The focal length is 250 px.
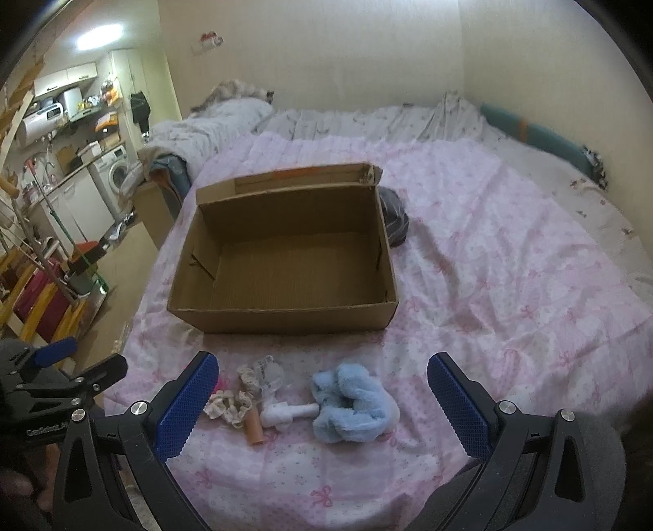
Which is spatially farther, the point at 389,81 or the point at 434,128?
the point at 389,81

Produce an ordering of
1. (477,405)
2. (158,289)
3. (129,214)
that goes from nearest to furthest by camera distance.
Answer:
1. (477,405)
2. (158,289)
3. (129,214)

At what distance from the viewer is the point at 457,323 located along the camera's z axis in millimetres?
315

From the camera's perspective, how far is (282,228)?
1.364ft

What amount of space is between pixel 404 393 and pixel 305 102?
176.2 centimetres

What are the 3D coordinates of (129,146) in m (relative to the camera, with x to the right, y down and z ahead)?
(-2.347, -1.643, 2.002)

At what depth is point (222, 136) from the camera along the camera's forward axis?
2.492ft

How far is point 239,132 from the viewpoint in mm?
865

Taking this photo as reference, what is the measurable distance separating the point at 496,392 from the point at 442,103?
1.732 metres

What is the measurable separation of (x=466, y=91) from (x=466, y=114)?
0.379 meters

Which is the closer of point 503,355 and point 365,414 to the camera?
point 365,414

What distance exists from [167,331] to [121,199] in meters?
0.868

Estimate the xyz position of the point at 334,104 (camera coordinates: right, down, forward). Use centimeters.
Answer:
(6.6, -120.3, 138.1)

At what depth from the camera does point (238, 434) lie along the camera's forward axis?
0.235 m

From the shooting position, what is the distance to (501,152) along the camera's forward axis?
798 millimetres

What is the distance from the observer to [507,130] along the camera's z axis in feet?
2.864

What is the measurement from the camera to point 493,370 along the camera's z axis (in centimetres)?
23.0
